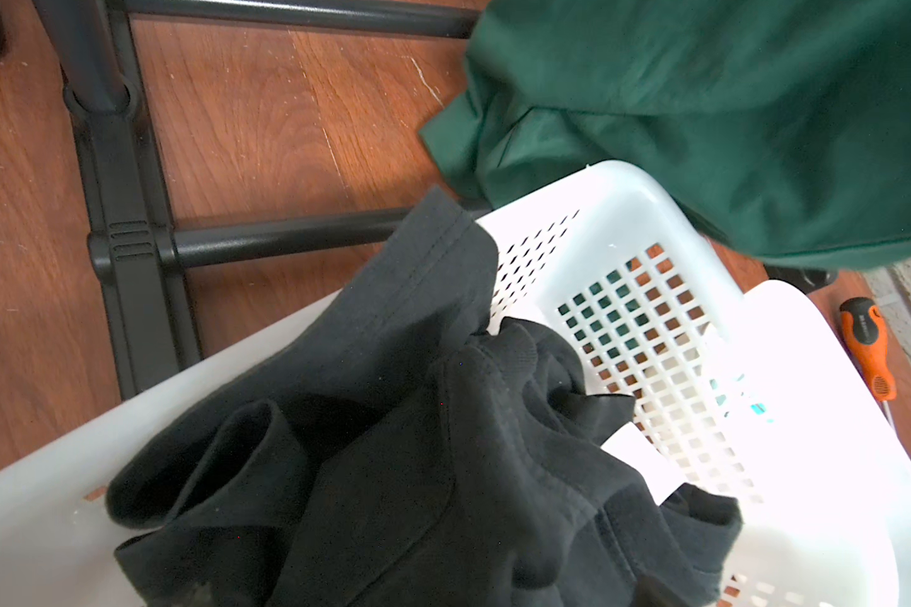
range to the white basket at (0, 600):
11.5 centimeters
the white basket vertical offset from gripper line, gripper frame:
down by 2.1 centimeters
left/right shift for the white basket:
left by 11.6 centimeters
